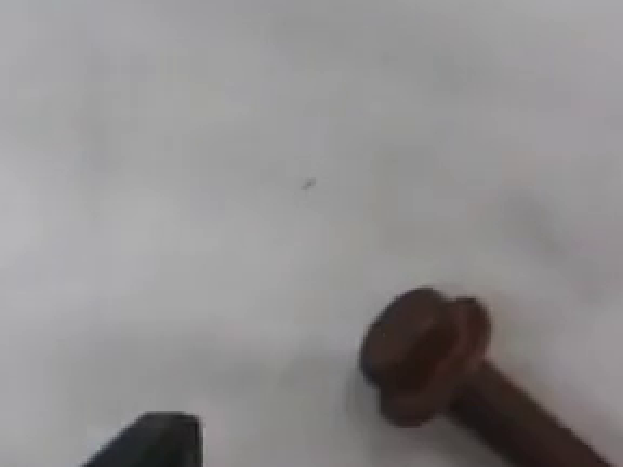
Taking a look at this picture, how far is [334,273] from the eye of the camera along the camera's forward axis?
0.515 feet

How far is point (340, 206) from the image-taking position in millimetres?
156

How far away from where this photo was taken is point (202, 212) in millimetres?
153

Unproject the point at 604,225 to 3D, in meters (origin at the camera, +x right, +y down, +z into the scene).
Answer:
(0.046, -0.001, 0.165)

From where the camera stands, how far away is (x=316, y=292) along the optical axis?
157 mm

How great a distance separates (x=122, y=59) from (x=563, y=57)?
0.215 feet

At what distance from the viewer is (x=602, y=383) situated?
168 millimetres

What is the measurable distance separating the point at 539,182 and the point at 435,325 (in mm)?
32

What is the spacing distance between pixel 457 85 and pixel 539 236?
0.027 metres

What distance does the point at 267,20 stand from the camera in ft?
0.499

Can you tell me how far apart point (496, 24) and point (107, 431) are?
0.267ft

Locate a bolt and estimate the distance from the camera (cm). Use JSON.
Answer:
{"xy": [524, 431], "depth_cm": 15.4}

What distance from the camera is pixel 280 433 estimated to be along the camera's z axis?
0.157 metres

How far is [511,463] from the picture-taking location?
0.159 meters

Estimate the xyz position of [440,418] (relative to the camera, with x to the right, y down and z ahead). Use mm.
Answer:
(20, 28, 162)
